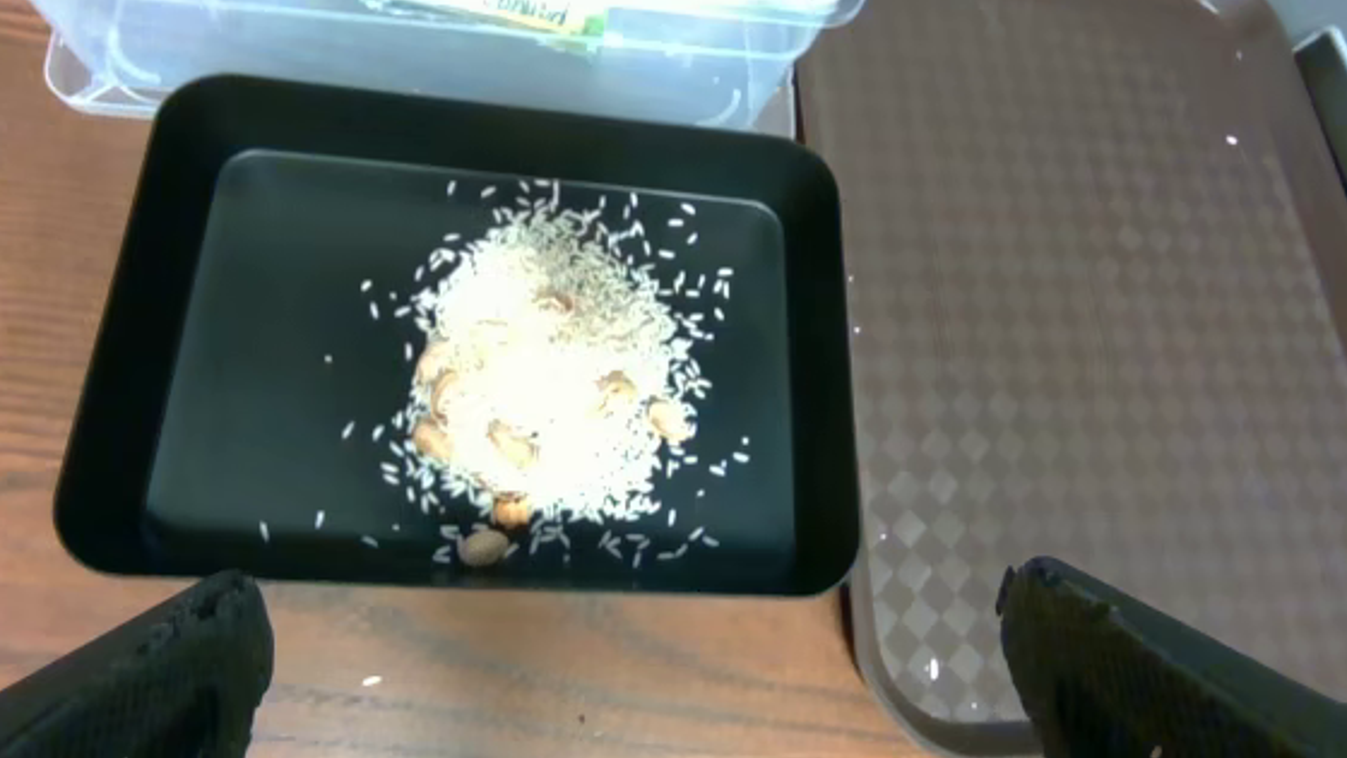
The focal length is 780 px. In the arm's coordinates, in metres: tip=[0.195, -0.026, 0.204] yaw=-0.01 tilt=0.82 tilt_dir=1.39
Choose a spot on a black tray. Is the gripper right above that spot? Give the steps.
Black tray: at (294, 203)
Going straight down, the gripper lands at: (521, 608)
Error right in the image ≈ -0.105 m
Error up in the image ≈ 0.158 m
Image right, in the arm's axes = (cos(yaw), sin(yaw)) = (cos(-0.01), sin(-0.01)) = (1.000, -0.010)
Image up, in the arm's axes = (-sin(yaw), cos(yaw)) = (0.010, 1.000)
Move = error right * image right + error up * image up = -0.105 * (1.000, -0.010) + 0.158 * (0.010, 1.000) = (-0.103, 0.159) m
Target = tip + move = (0.195, -0.026) + (-0.103, 0.159) = (0.092, 0.133) m
Distance to move = sqrt((-0.103)^2 + 0.159^2) = 0.189 m
Lined up (within 0.02 m)? 0.189 >= 0.02, so no
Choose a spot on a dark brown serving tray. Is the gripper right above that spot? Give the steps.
Dark brown serving tray: at (1122, 352)
Going straight down, the gripper lands at: (521, 608)
Error right in the image ≈ 0.277 m
Error up in the image ≈ 0.118 m
Image right, in the arm's axes = (cos(yaw), sin(yaw)) = (cos(-0.01), sin(-0.01)) = (1.000, -0.010)
Image up, in the arm's axes = (-sin(yaw), cos(yaw)) = (0.010, 1.000)
Move = error right * image right + error up * image up = 0.277 * (1.000, -0.010) + 0.118 * (0.010, 1.000) = (0.278, 0.115) m
Target = tip + move = (0.195, -0.026) + (0.278, 0.115) = (0.473, 0.089) m
Distance to move = sqrt(0.278^2 + 0.115^2) = 0.301 m
Lined up (within 0.02 m)? 0.301 >= 0.02, so no
